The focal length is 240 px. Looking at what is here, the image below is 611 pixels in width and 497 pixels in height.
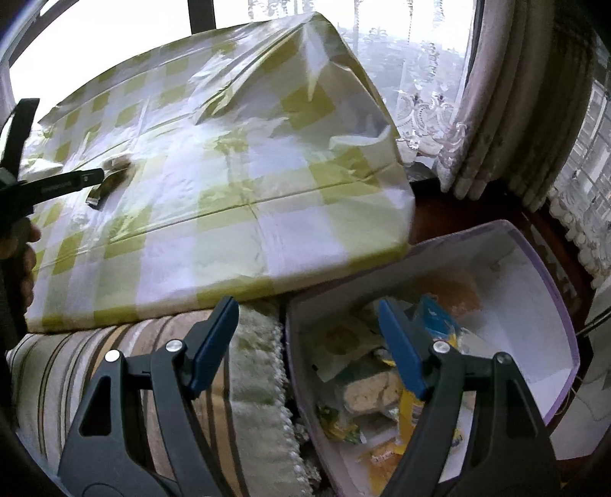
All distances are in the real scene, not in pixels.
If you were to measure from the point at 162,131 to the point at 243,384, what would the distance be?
1.244 ft

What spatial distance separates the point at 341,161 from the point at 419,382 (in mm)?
203

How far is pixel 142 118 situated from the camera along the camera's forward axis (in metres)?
0.321

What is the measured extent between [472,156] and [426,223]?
372mm

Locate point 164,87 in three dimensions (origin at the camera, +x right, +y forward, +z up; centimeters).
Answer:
(-30.2, 34.5, 31.5)

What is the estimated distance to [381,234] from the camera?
178mm

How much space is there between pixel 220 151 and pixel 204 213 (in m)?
0.101

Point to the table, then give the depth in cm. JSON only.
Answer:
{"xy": [254, 172], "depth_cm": 22.5}

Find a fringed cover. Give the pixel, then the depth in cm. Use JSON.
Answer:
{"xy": [244, 382], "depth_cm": 10.9}

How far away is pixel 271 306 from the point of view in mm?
169

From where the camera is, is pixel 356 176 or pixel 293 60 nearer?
pixel 356 176

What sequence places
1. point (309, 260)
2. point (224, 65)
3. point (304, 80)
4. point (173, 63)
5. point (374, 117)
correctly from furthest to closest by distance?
point (173, 63) → point (224, 65) → point (304, 80) → point (374, 117) → point (309, 260)

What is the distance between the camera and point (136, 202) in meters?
0.208

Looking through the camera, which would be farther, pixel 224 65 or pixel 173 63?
pixel 173 63

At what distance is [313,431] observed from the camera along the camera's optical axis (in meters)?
0.123

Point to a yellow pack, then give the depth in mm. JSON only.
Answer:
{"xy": [411, 413], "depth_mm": 148}

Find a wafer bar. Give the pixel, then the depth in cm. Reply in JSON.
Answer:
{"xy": [372, 390], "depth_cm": 19.2}

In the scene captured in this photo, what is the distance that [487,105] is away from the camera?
579 millimetres

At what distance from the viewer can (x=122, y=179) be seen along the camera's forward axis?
9.32 inches

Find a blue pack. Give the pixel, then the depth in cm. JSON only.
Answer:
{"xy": [435, 317], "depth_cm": 20.8}

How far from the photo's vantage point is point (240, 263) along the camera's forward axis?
164 mm

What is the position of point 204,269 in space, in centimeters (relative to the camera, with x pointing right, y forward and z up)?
(-7.7, 16.1, -2.3)
